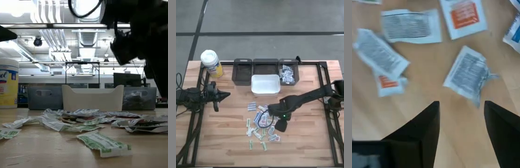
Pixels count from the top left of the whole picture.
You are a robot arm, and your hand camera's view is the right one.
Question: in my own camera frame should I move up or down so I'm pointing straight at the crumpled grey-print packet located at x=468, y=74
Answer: Up

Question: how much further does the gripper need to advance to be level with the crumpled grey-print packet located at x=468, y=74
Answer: Approximately 46 mm

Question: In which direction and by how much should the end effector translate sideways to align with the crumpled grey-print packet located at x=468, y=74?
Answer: 6 mm right

